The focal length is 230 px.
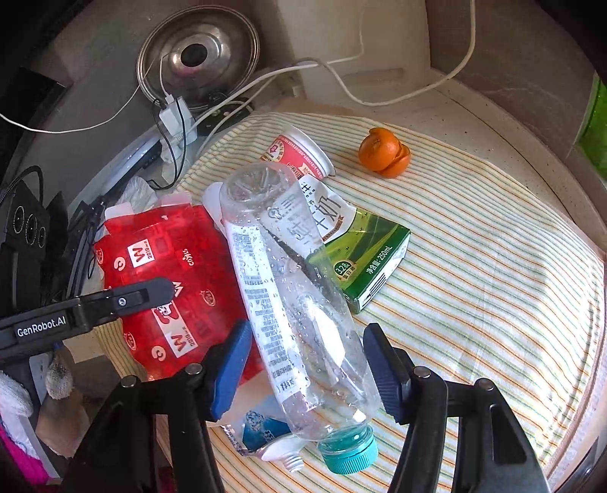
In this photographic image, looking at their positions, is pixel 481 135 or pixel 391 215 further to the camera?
pixel 481 135

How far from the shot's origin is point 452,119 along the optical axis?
279 mm

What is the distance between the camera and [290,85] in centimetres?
33.4

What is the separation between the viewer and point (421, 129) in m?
0.276

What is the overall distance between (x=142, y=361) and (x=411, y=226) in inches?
9.32

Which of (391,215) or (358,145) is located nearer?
(391,215)

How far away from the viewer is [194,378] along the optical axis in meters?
0.068

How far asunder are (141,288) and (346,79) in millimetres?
434

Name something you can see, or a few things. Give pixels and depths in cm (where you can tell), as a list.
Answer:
- striped cloth (493, 284): 14.7 cm
- clear plastic bottle (292, 288)
- red carton (167, 266): 13.9 cm
- cup (300, 156): 18.8 cm
- green milk box (364, 250): 15.1 cm
- orange peel (385, 157): 20.1 cm

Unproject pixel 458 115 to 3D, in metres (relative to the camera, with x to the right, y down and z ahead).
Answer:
(0.263, -0.255, 0.281)

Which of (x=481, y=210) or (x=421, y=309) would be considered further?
(x=481, y=210)

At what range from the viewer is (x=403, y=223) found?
0.196 metres

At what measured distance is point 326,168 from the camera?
0.661 ft

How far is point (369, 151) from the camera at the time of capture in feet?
0.680

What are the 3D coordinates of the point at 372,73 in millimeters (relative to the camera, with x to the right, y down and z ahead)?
(122, -348, 313)

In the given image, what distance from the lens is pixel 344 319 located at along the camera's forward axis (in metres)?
0.106

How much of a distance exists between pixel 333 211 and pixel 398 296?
0.268 ft

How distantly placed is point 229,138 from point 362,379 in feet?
1.245
